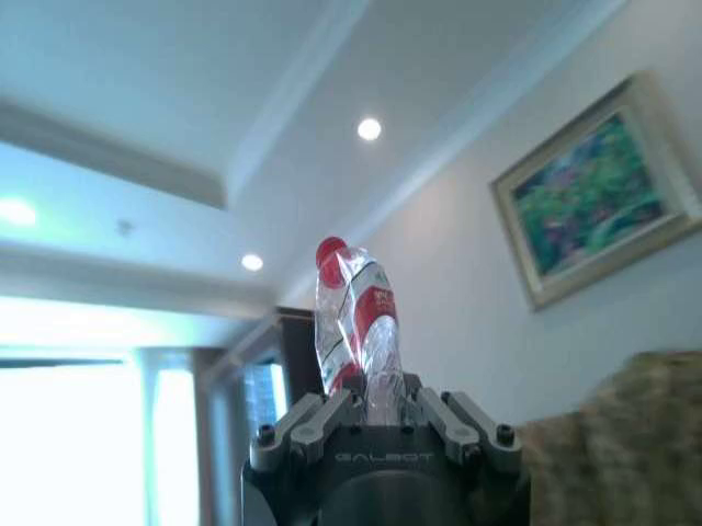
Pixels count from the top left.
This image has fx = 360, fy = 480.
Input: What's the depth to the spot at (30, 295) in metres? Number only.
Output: 2.49
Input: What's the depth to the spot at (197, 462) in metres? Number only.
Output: 3.88
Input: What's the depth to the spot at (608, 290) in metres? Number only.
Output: 1.76
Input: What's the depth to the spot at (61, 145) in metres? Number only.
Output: 1.97
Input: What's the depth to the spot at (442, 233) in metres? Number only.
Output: 2.47
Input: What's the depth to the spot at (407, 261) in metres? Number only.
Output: 2.65
